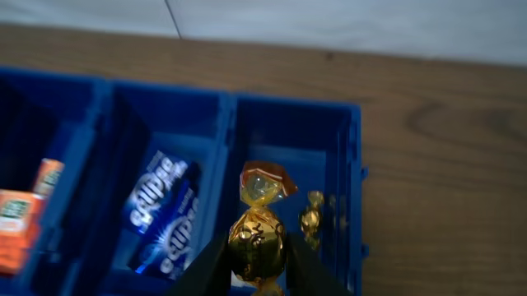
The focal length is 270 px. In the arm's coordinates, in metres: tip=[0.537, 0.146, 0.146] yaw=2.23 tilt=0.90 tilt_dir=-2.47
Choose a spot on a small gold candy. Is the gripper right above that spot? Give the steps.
Small gold candy: at (311, 215)
Going straight down, the gripper lands at: (262, 233)
Gap right in the picture ≈ 0.041 m
Gap up in the picture ≈ 0.030 m
Picture right, in the arm's axes = (cos(yaw), sin(yaw)) = (cos(2.23), sin(2.23)) = (-0.612, 0.790)
Picture up, in the arm's axes = (-sin(yaw), cos(yaw)) = (-0.790, -0.612)
Move = gap right * picture right + gap up * picture up = 0.041 * (-0.612, 0.790) + 0.030 * (-0.790, -0.612) = (-0.049, 0.014) m
Target = tip + move = (0.537, 0.146) + (-0.049, 0.014) = (0.488, 0.160) m
Distance to move = sqrt((-0.049)^2 + 0.014^2) = 0.051 m
Lined up (within 0.02 m)? 0.051 >= 0.02, so no
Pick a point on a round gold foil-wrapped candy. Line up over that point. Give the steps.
Round gold foil-wrapped candy: at (257, 237)
Going straight down, the gripper lands at: (262, 233)
Gap right in the picture ≈ -0.001 m
Gap up in the picture ≈ -0.003 m
Picture right, in the arm's axes = (cos(yaw), sin(yaw)) = (cos(2.23), sin(2.23)) = (-0.612, 0.790)
Picture up, in the arm's axes = (-sin(yaw), cos(yaw)) = (-0.790, -0.612)
Move = gap right * picture right + gap up * picture up = -0.001 * (-0.612, 0.790) + (-0.003) * (-0.790, -0.612) = (0.003, 0.001) m
Target = tip + move = (0.537, 0.146) + (0.003, 0.001) = (0.540, 0.147) m
Distance to move = sqrt(0.003^2 + 0.001^2) = 0.003 m
Lined up before moving (within 0.02 m)? 0.003 < 0.02, so yes
